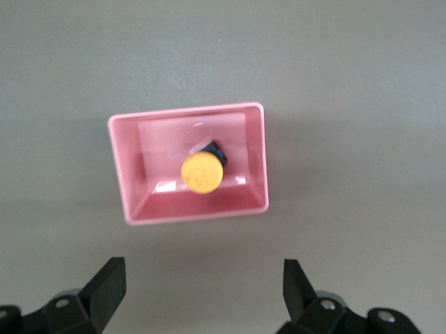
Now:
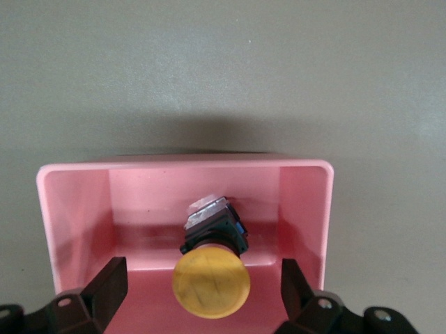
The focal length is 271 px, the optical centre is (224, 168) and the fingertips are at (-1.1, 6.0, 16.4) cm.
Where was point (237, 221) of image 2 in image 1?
[218, 149]
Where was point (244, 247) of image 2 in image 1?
[224, 163]
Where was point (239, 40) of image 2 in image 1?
[212, 39]
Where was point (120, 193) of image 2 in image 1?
[146, 142]
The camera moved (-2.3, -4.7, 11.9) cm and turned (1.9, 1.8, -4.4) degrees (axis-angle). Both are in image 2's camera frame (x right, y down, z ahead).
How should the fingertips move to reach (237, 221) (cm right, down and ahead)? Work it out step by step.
Same point in image 1: (218, 149)
Lens distortion: small
With the camera's turn undone = (218, 149) rotated by (-1.9, -1.8, 4.4) degrees = (211, 157)
Disparity in y = 157 - 221 = -64 px
Pixels from centre = 157 - 168 = -11 px
Depth = (focal length × move down - pixels from centre × move ahead) / disparity = (271 × (-4.7) - (-11) × 11.9) / (-64) = (-1273.7 - (-130.9)) / (-64) = -1142.8 / (-64) = 17.9 cm
Right of the camera = (x - centre x) × depth / focal length = (237 - 224) × 17.9 / 271 = 0.9 cm
Down from the camera = (y - centre y) × depth / focal length = (221 - 168) × 17.9 / 271 = 3.5 cm
Offset = (right, down, depth) - fingertips = (0.9, 3.5, 17.9) - (-1.1, 6.0, 16.4) = (2.0, -2.5, 1.5) cm
Between the fingers? no
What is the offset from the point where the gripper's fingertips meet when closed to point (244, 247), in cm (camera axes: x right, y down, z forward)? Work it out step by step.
Same point in image 1: (224, 163)
Lens distortion: small
With the camera's turn undone = (224, 163) rotated by (-1.9, -1.8, 4.4) degrees = (216, 172)
Disparity in y = 172 - 247 = -75 px
Pixels from centre = 172 - 168 = 4 px
Depth = (focal length × move down - pixels from centre × move ahead) / disparity = (271 × (-4.7) - 4 × 11.9) / (-75) = (-1273.7 - 47.6) / (-75) = -1321.3 / (-75) = 17.6 cm
Right of the camera = (x - centre x) × depth / focal length = (244 - 224) × 17.6 / 271 = 1.3 cm
Down from the camera = (y - centre y) × depth / focal length = (247 - 168) × 17.6 / 271 = 5.1 cm
Offset = (right, down, depth) - fingertips = (1.3, 5.1, 17.6) - (-1.1, 6.0, 16.4) = (2.4, -0.9, 1.2) cm
Between the fingers? maybe
